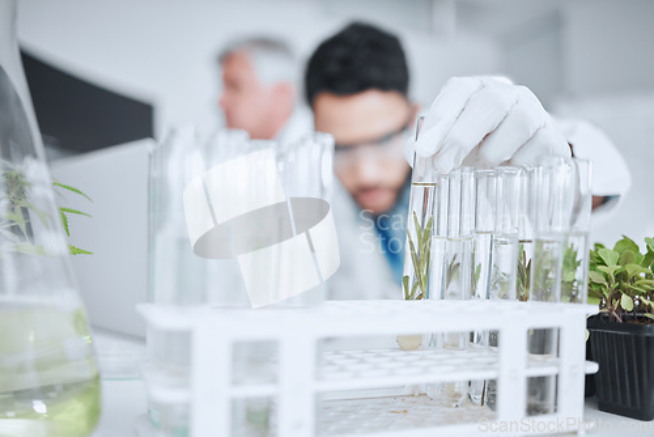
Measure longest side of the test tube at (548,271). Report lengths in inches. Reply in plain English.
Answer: Based on the photo, the length of the test tube at (548,271) is estimated at 5.7 in.
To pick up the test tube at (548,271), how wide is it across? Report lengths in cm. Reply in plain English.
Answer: The test tube at (548,271) measures 1.5 cm across.
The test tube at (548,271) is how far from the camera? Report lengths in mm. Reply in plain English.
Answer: The camera sees the test tube at (548,271) at a depth of 491 mm.
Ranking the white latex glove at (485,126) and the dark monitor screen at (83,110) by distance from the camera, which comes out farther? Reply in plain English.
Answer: Comparing the dark monitor screen at (83,110) and the white latex glove at (485,126), the more distant object is the dark monitor screen.
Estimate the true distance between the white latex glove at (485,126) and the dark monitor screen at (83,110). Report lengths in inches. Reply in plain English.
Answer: The actual distance between the white latex glove at (485,126) and the dark monitor screen at (83,110) is close to 43.9 in.
